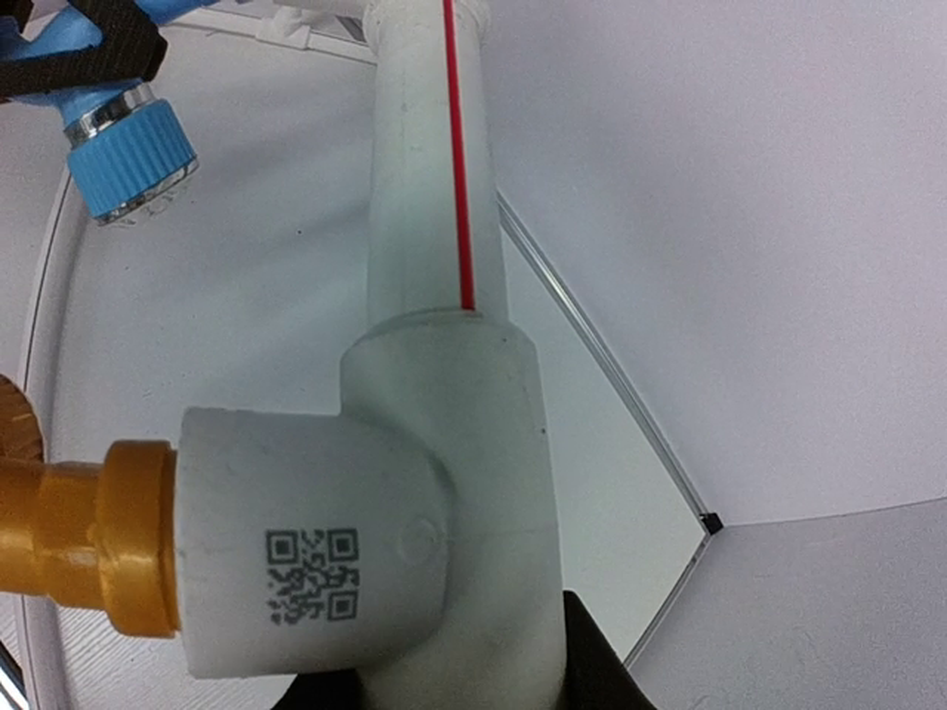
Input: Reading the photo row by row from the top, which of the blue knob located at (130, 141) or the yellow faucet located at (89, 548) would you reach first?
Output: the blue knob
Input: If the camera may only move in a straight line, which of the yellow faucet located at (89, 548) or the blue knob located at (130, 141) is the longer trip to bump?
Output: the blue knob
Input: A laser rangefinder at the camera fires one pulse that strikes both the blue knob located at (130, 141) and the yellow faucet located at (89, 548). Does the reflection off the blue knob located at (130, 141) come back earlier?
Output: no
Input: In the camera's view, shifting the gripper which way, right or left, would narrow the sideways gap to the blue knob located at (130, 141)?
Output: left
